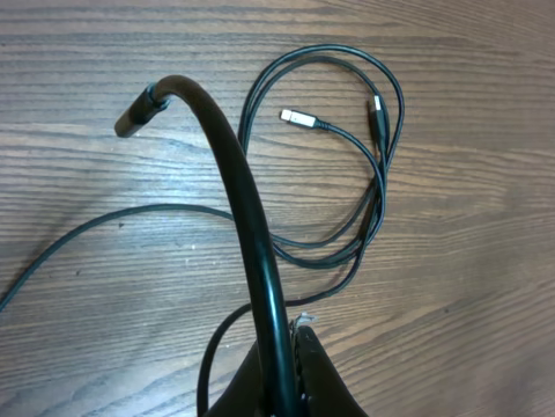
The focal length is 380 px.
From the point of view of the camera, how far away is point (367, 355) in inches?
13.39

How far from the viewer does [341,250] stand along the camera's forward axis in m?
0.328

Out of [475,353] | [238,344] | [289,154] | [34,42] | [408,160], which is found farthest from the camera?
[475,353]

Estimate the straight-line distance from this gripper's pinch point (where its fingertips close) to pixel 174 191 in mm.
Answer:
199

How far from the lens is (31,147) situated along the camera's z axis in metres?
0.238

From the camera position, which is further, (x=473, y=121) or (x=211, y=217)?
(x=473, y=121)

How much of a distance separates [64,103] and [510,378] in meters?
0.520

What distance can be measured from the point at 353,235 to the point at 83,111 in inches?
9.10

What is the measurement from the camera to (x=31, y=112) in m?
0.239

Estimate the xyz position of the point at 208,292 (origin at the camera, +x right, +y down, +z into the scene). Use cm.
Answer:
(-5.1, 6.2, 28.2)

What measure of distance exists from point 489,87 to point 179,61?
0.348 m

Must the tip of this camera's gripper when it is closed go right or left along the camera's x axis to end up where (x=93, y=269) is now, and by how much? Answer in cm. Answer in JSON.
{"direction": "left", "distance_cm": 12.4}

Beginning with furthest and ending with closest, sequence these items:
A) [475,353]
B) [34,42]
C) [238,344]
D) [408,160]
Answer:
[475,353]
[408,160]
[238,344]
[34,42]

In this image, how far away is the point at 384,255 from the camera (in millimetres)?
351

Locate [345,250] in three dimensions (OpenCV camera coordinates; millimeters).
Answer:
(60, 37, 329)

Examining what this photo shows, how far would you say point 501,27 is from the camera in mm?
431

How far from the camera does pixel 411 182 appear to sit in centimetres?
36.7

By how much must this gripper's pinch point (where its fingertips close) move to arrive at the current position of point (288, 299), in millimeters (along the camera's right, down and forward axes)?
(6, 41, 213)

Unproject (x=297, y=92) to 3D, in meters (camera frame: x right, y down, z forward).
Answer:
(0.017, -0.098, 0.316)

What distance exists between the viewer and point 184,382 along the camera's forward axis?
0.273 metres

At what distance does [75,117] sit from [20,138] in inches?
1.34

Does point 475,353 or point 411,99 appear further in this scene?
point 475,353

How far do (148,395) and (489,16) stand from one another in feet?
1.679

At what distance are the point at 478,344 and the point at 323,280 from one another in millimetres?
217

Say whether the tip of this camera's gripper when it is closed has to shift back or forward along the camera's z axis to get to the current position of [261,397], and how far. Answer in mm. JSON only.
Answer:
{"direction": "back", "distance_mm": 35}

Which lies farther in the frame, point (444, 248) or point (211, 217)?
point (444, 248)

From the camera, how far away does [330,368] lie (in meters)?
0.069
